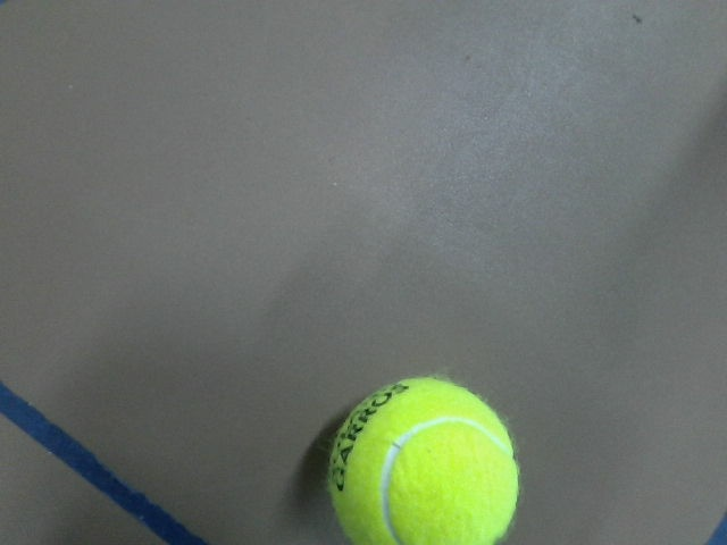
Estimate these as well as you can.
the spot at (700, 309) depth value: 240 millimeters.
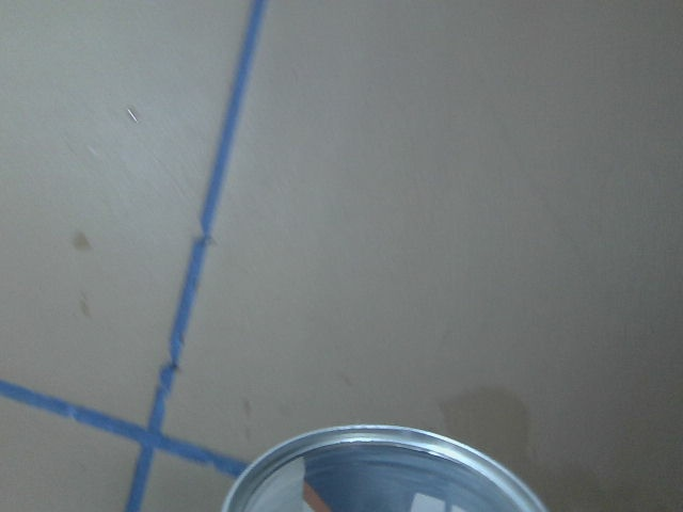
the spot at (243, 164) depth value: 328 millimeters.
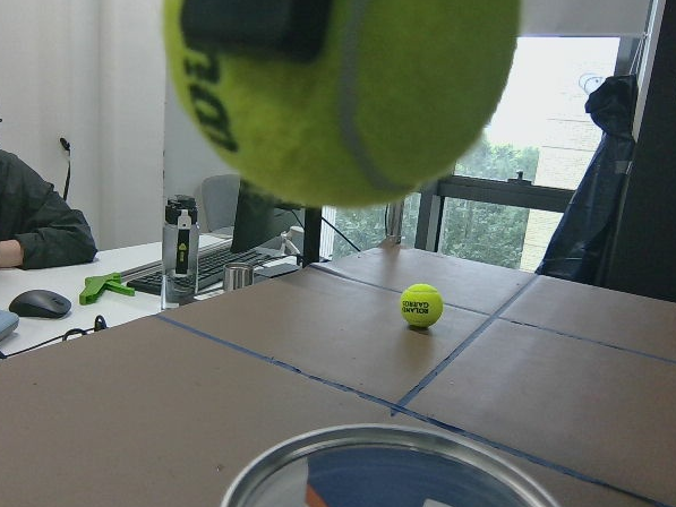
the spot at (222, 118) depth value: 90 millimeters.
